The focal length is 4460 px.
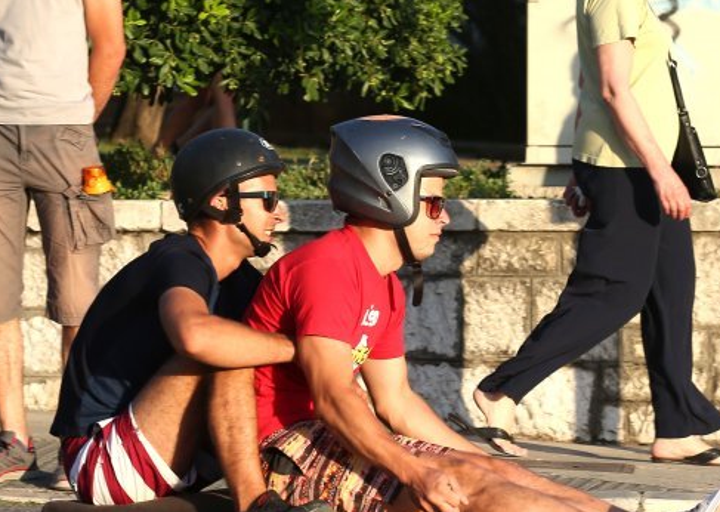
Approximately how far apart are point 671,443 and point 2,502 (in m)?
2.86

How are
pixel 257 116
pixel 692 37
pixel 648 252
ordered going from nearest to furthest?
1. pixel 648 252
2. pixel 692 37
3. pixel 257 116

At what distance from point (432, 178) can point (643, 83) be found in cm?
453

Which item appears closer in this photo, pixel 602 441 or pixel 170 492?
pixel 170 492

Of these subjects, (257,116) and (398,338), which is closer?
(398,338)

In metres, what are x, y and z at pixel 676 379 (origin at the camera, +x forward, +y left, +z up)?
(16.12, -1.14, -0.45)

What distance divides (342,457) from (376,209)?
64 centimetres

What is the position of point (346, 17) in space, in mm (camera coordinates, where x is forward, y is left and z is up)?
(20978, 63, 1124)

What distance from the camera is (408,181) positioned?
11.3 metres

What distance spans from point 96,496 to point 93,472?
62mm

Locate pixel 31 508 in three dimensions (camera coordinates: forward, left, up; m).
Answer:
(14.50, 1.07, -0.82)

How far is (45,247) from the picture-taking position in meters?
15.6

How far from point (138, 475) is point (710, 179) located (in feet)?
15.5

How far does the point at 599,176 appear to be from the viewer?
15.8m

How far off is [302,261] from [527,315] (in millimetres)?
6746

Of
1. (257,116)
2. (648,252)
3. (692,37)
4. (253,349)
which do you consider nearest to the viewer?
(253,349)

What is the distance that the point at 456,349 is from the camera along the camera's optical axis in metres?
18.0

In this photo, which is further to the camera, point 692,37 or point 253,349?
point 692,37

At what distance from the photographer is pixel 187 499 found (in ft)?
37.2

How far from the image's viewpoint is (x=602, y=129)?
620 inches

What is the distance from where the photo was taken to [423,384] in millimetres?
18112

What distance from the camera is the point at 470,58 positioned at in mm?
46482

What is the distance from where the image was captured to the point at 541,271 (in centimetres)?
1789
